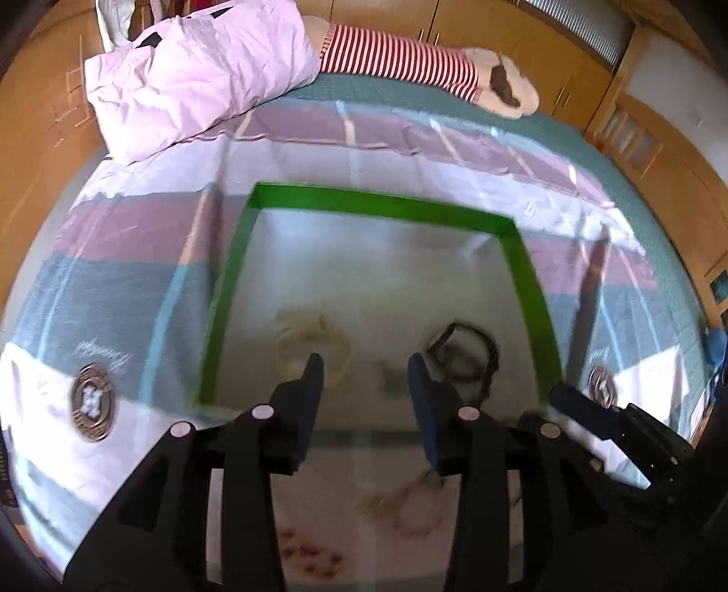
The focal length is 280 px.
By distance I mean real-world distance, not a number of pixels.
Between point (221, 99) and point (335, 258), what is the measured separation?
401 millimetres

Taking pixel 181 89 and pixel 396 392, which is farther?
pixel 181 89

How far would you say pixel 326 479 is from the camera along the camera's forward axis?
183 millimetres

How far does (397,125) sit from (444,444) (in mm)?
572

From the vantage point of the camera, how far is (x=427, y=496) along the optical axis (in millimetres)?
184

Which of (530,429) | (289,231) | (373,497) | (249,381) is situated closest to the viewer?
(530,429)

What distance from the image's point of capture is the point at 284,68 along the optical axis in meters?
0.457

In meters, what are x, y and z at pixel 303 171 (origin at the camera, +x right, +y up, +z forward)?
(-0.086, 0.167, 0.369)

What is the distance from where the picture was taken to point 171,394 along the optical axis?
19.2 centimetres

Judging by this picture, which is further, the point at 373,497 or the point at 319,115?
the point at 319,115

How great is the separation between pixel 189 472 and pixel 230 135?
50.6 cm

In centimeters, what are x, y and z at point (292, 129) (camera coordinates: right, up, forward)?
(-12.7, 28.7, 43.4)

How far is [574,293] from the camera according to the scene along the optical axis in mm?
333

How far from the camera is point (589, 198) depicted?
53.2cm

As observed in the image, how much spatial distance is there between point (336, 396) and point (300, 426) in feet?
0.498

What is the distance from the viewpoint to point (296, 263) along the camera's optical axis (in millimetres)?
282

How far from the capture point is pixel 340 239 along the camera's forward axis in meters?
0.305
